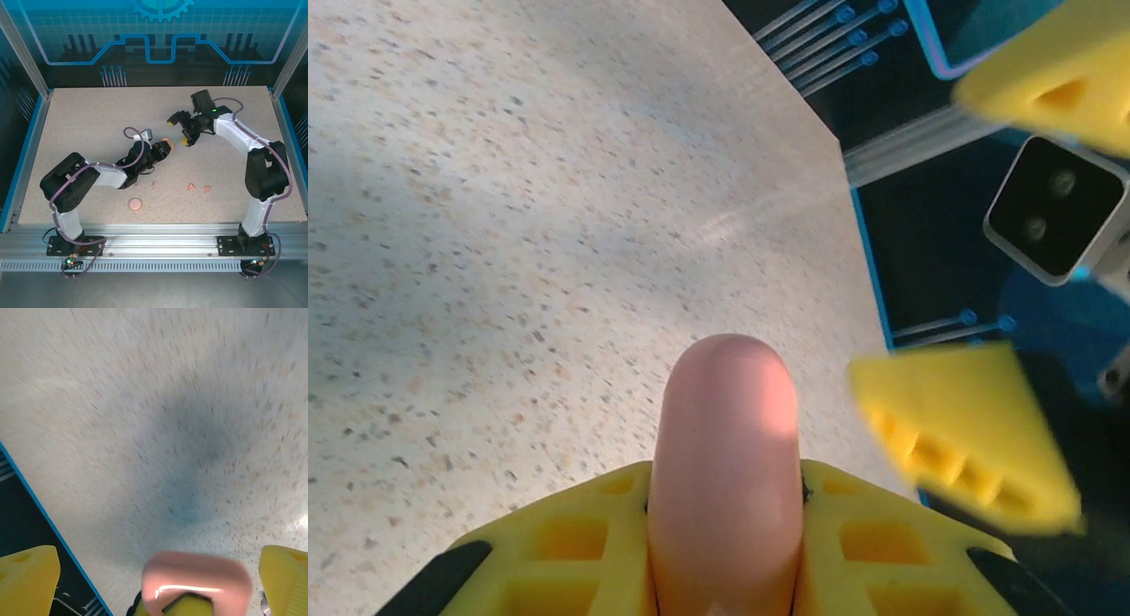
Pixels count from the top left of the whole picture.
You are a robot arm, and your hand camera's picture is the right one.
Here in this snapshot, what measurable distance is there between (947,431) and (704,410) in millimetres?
92

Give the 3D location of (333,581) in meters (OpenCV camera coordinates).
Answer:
(-0.095, 0.068, 0.122)

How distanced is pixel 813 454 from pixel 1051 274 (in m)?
0.225

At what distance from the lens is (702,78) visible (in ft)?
1.252

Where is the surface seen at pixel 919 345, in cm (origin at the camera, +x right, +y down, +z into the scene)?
(26.2, 4.9, 65.1)

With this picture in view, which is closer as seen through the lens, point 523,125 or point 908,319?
point 523,125

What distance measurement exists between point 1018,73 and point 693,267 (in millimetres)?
226

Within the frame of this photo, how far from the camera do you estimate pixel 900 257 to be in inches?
27.08

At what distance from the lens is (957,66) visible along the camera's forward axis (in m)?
0.587

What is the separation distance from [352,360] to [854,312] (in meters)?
0.469

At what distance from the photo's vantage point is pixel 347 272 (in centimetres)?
14.3

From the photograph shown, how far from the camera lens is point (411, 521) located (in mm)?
139

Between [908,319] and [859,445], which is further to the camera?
[908,319]

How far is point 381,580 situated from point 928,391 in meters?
0.156

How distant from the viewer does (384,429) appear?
14.0 centimetres

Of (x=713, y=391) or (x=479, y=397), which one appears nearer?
(x=713, y=391)

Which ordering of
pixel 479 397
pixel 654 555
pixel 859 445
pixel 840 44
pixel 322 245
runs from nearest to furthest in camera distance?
1. pixel 654 555
2. pixel 322 245
3. pixel 479 397
4. pixel 859 445
5. pixel 840 44

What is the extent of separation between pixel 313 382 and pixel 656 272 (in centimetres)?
16.0

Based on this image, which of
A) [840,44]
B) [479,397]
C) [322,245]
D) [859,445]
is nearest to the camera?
[322,245]

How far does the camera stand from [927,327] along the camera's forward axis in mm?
650

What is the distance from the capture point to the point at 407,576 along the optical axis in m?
0.135

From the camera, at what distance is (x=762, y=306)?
35.7 cm

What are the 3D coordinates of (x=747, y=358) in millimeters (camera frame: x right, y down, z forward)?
(4, 8, 75)
